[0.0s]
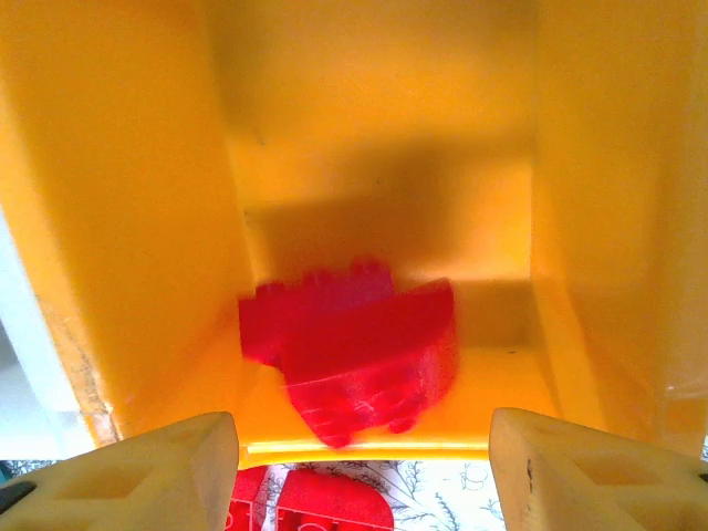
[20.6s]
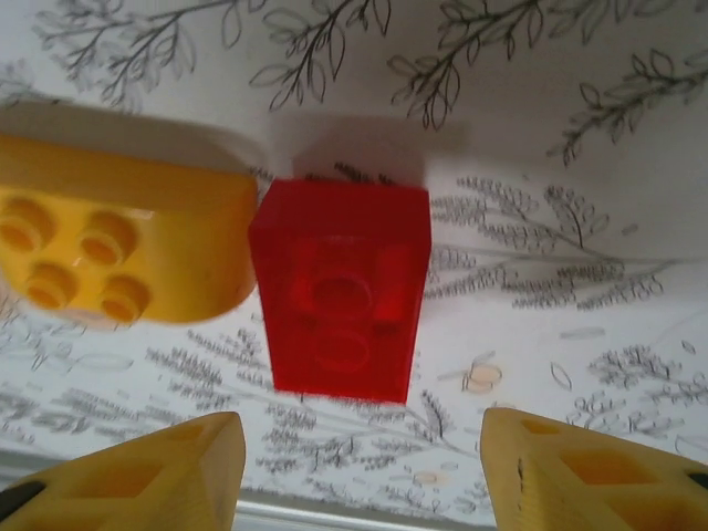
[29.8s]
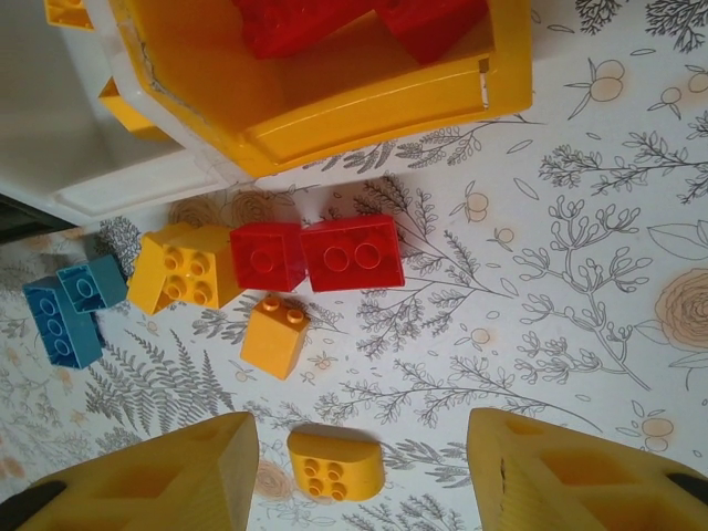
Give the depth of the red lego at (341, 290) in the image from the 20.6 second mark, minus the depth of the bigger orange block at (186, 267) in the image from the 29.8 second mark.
-0.135 m
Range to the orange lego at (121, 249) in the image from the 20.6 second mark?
0.082 m
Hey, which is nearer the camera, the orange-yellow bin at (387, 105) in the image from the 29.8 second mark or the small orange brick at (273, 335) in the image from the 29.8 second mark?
the orange-yellow bin
